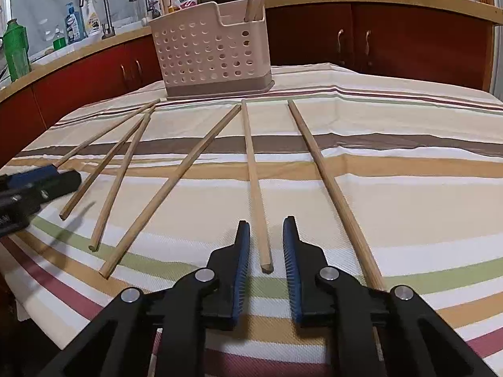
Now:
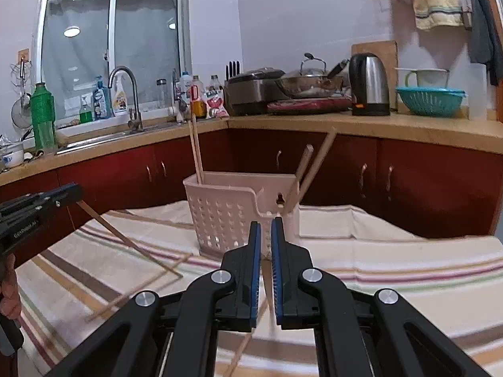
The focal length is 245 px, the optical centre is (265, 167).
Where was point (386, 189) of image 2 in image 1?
[365, 53]
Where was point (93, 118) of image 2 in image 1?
[67, 43]
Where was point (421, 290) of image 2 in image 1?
[412, 104]
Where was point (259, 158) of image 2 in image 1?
hidden
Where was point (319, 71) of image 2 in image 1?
out of view
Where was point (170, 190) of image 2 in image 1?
hidden
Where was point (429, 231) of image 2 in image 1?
hidden
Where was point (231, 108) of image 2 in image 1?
hidden
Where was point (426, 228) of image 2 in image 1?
hidden
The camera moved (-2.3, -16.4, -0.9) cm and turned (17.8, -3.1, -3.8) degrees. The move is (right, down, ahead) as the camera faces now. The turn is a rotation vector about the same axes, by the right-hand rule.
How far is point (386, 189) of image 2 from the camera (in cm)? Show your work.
Match in image 1: (365, 53)
Lens distortion: too large to triangulate
Depth by eye ≈ 63.3 cm
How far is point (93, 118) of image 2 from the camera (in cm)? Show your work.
Match in image 1: (67, 43)
Lens distortion: too large to triangulate
Depth by eye ≈ 114.7 cm
